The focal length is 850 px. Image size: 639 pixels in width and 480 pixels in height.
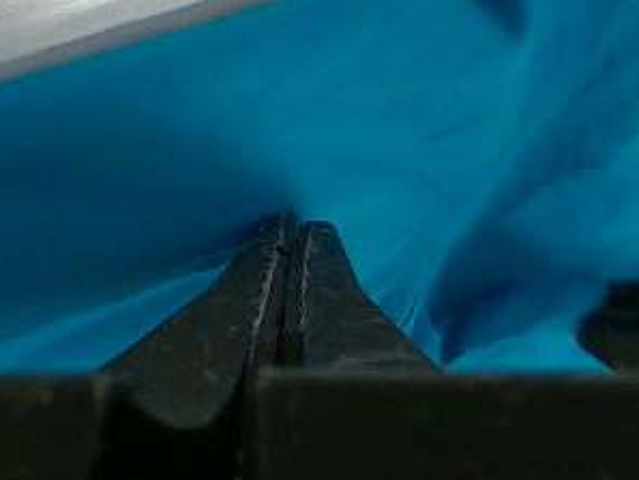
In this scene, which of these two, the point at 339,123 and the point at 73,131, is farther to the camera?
the point at 339,123

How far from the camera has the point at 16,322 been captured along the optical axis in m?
0.130

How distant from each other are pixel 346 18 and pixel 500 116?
5.6cm

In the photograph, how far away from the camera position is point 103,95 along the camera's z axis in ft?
0.382

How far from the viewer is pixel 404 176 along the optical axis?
167 mm

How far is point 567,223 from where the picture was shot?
0.795 feet

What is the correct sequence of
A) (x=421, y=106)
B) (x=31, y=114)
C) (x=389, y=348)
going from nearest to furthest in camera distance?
(x=389, y=348), (x=31, y=114), (x=421, y=106)

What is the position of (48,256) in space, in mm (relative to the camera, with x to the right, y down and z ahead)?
(-40, 2, 126)

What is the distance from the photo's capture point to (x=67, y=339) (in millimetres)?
138

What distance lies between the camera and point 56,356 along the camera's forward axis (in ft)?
0.455

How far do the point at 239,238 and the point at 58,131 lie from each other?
0.135ft

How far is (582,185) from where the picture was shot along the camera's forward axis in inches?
9.38

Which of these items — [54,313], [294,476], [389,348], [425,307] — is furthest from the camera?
[425,307]

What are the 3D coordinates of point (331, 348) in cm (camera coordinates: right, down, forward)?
(0.1, 1.1, 8.9)

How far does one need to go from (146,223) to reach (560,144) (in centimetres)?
12.7

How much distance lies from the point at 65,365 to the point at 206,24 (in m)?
0.061

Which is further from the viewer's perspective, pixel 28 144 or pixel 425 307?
pixel 425 307

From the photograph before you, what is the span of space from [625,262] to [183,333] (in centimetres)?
21.7

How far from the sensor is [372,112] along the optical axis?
5.88 inches

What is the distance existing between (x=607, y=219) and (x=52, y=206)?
0.186 metres

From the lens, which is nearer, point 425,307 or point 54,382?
point 54,382

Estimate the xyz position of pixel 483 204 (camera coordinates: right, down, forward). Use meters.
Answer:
(0.040, -0.009, 0.205)

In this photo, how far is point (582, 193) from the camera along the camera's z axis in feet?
0.790
